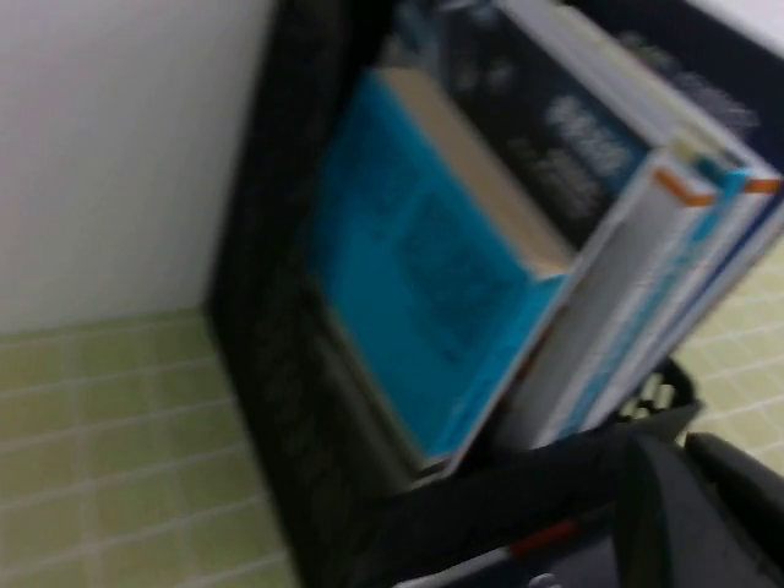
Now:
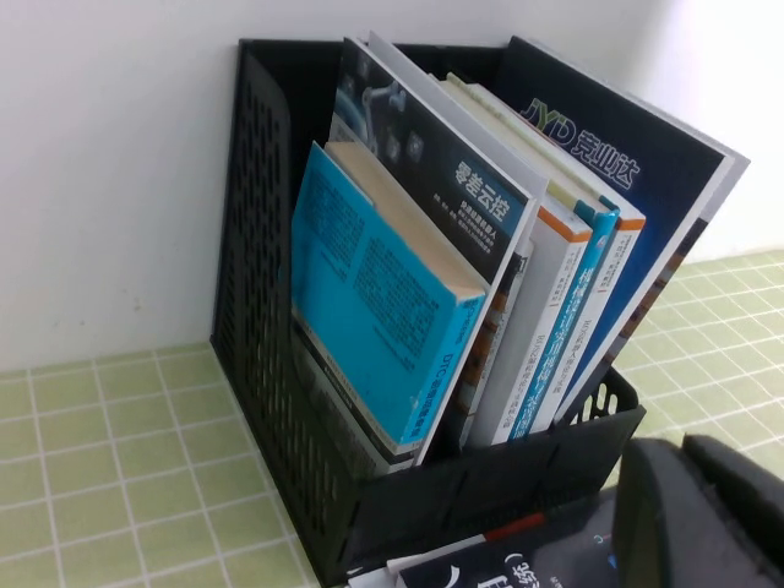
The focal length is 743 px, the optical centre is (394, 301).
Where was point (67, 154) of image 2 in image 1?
[36, 82]
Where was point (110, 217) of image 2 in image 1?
[89, 161]
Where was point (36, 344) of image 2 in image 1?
out of view
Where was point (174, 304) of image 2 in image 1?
[164, 266]
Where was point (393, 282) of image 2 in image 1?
[443, 252]
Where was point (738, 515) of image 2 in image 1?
on the gripper
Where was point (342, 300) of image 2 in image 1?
[372, 271]
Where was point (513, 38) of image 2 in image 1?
out of view
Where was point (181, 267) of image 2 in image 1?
[173, 223]
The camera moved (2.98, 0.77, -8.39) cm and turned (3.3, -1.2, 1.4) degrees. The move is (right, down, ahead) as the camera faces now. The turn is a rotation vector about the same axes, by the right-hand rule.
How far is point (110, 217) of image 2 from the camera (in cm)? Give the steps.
Match in image 1: (89, 161)
Lens distortion: small
Corrected for the turn = (89, 161) rotated by (-3.3, 1.2, -1.4) degrees = (107, 213)
Disparity in y = 213 - 217 = -4 px, too small to triangulate
Estimated depth ≈ 56.4 cm
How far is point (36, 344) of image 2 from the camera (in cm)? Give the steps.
Match in image 1: out of view, so can't triangulate
Estimated depth ≈ 60.3 cm
